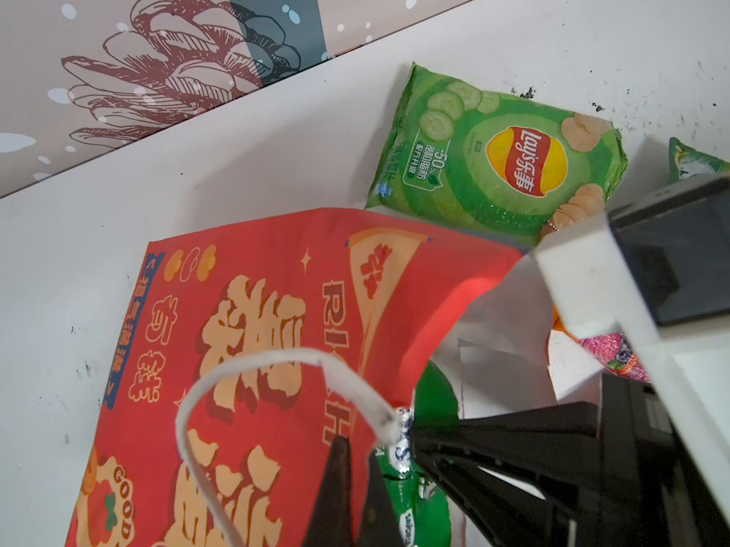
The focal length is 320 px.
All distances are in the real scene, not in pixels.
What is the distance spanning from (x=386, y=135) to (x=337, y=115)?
0.202 ft

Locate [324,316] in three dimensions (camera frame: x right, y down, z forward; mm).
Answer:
(-14, 14, 112)

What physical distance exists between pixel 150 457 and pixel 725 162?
52.0 centimetres

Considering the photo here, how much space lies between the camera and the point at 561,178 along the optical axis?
30.8 centimetres

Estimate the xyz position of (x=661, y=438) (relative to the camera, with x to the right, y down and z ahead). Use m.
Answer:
(0.103, 0.054, 0.120)

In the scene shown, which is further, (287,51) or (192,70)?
(287,51)

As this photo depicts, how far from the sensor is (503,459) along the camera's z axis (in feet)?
0.424

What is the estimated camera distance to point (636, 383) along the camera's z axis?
14.6 centimetres

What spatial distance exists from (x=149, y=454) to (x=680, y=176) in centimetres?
47.2

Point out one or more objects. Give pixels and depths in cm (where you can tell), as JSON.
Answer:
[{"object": "white cord handle", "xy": [210, 384]}, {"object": "green chip bag", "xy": [498, 158], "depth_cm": 31.3}]

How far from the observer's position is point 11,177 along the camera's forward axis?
349 millimetres

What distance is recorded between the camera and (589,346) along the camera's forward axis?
30.2cm

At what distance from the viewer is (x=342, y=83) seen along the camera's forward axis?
38.0 centimetres

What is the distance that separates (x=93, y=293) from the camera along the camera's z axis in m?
0.328

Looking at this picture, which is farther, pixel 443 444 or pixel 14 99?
pixel 14 99

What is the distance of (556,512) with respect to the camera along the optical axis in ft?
0.417

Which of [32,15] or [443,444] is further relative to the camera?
[32,15]

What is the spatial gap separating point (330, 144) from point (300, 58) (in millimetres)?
117
